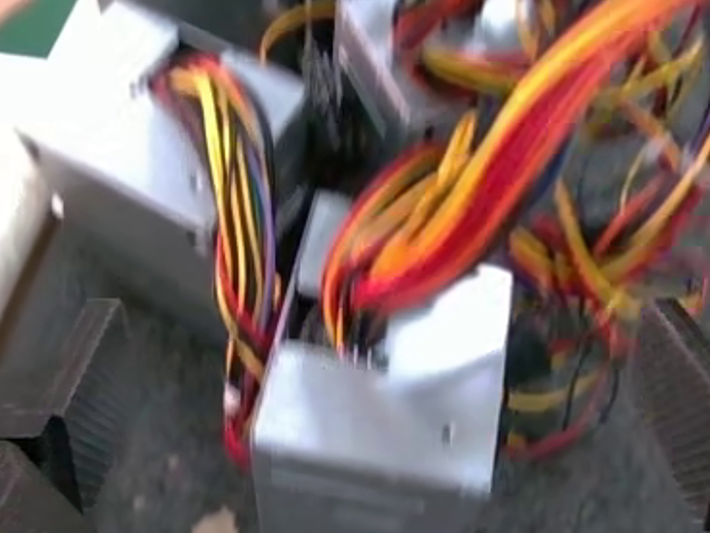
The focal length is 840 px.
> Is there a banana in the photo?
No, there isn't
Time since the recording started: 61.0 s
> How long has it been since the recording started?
It has been 61.0 seconds since the recording started.
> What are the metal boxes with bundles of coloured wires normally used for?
Supplying power to computers
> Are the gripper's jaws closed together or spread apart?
Spread apart
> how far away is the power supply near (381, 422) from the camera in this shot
Roughly 22.8 cm from the viewpoint.
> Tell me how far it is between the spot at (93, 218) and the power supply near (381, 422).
Roughly 15.4 cm in a straight line.
